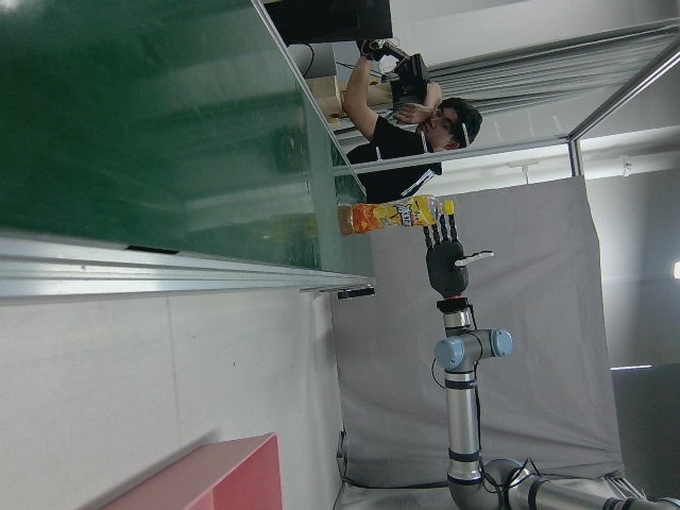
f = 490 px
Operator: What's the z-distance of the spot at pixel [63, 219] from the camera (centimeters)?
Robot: The camera is 17.1 cm from the spot at pixel [63, 219].
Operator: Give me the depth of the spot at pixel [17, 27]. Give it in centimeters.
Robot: I'd estimate 15.7 cm.
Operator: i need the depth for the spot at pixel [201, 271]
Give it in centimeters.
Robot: I'd say 27.6 cm.
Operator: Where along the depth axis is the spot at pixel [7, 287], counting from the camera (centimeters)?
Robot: Roughly 14.8 cm from the viewpoint.
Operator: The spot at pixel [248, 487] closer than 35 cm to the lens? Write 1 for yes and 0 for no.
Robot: 0
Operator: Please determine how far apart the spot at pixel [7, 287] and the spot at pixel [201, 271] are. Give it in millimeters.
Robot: 130 mm
